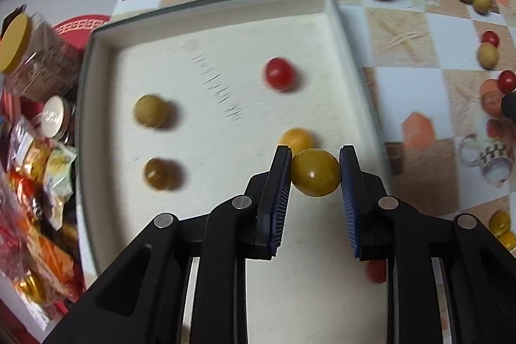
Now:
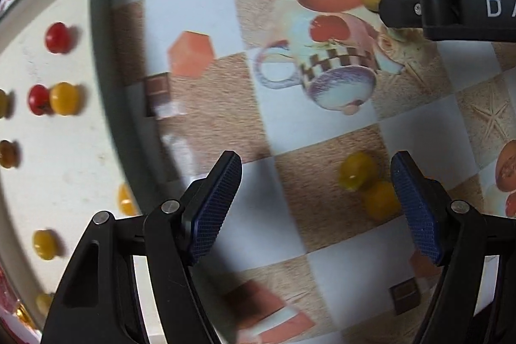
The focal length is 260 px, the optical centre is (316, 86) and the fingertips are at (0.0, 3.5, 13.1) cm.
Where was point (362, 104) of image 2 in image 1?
[504, 182]
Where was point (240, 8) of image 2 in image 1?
[450, 103]
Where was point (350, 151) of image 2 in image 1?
[494, 211]
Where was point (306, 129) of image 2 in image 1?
[478, 194]
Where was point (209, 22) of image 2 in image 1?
[430, 108]
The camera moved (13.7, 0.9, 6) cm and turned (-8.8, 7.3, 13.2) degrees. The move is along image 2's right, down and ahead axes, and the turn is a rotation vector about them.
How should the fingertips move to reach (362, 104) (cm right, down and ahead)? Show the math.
In image 1: (504, 182)
Lens distortion: too large to triangulate
Depth ≈ 15.6 cm
Right of the camera = (x − centre x) × depth ÷ focal length = (362 − 316) × 15.6 ÷ 260 = 2.8 cm
Down from the camera = (y − centre y) × depth ÷ focal length = (104 − 86) × 15.6 ÷ 260 = 1.1 cm
From the fingertips = (right, down, depth) − fingertips = (2.8, 1.1, 15.6) − (0.0, 3.5, 13.1) = (2.8, -2.4, 2.5) cm
Between the fingers? no
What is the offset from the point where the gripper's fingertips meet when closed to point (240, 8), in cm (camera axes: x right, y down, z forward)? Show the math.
In image 1: (450, 103)
Lens distortion: too large to triangulate
Depth ≈ 15.9 cm
Right of the camera ≈ -5.0 cm
Down from the camera ≈ -5.1 cm
From the fingertips = (right, down, depth) − fingertips = (-5.0, -5.1, 15.9) − (0.0, 3.5, 13.1) = (-5.0, -8.6, 2.8) cm
Between the fingers? no
